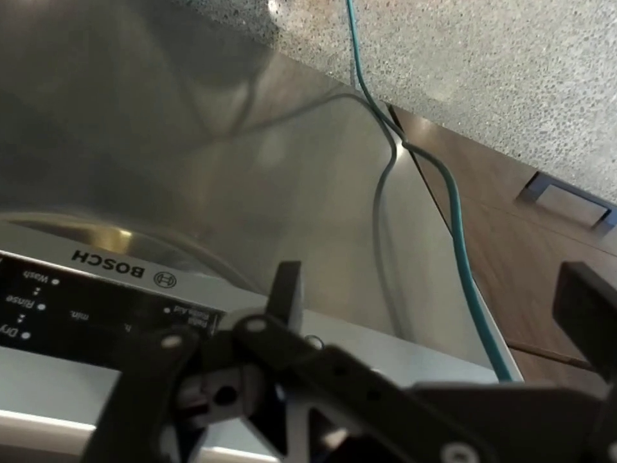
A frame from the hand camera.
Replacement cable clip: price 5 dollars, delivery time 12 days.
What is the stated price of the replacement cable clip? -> 5 dollars
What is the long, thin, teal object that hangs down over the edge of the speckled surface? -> It is a teal cable or cord.
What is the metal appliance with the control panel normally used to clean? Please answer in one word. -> Dishes
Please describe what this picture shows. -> The picture shows a robotic gripper in front of a stainless steel Bosch appliance, beneath a speckled grey countertop and beside wooden cabinetry.
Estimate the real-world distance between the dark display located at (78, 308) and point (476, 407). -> ~197 millimetres
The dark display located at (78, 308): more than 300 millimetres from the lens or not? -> No.
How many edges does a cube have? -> Twelve edges
